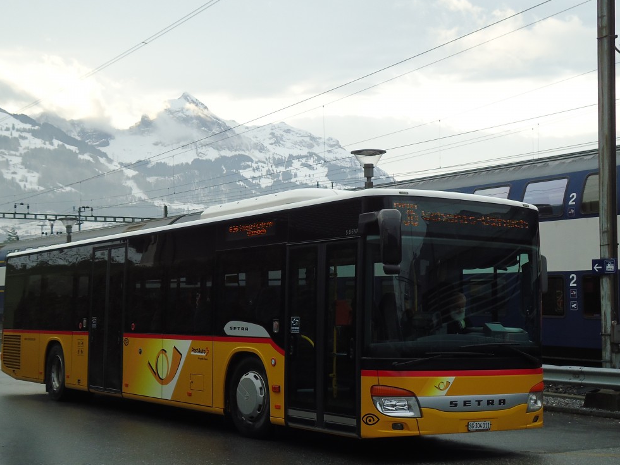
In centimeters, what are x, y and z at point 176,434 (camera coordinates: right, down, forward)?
(-171, 258, 1190)

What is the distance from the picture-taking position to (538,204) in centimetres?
2005

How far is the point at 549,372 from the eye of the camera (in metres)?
14.9

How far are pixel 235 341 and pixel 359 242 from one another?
2707mm

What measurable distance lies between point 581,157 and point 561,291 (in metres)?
2.82

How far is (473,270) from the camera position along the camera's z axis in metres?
9.87

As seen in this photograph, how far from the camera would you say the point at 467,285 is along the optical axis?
9701mm

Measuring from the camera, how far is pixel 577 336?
1894 cm

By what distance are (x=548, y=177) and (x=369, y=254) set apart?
1113cm

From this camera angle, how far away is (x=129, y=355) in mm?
14475

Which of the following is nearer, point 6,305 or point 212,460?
point 212,460

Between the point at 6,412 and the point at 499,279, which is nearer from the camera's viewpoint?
the point at 499,279

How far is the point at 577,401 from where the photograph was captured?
15.3m

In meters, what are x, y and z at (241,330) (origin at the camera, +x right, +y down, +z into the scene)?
(-0.85, 1.22, 11.65)

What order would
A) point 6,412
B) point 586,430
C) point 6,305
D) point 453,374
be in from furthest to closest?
point 6,305
point 6,412
point 586,430
point 453,374

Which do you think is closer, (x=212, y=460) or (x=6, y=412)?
(x=212, y=460)

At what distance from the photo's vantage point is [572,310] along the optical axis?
62.6ft

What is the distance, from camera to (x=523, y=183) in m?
20.4

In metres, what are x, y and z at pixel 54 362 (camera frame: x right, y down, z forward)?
(-4.78, 2.42, 17.41)

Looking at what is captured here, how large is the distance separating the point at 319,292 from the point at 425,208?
1504 millimetres

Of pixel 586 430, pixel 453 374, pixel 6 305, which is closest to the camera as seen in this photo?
pixel 453 374

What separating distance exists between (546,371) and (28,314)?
9.97 m

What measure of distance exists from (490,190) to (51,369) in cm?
1025
